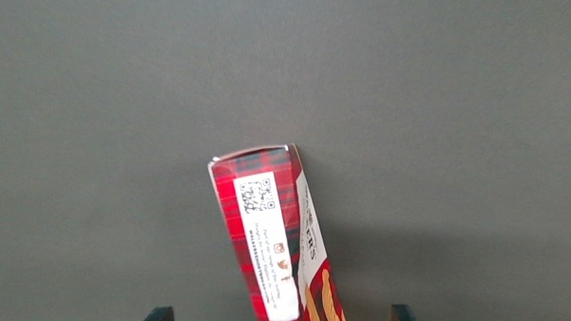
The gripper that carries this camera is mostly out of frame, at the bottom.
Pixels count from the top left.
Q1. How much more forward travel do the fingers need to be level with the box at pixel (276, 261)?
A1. 1.5 centimeters forward.

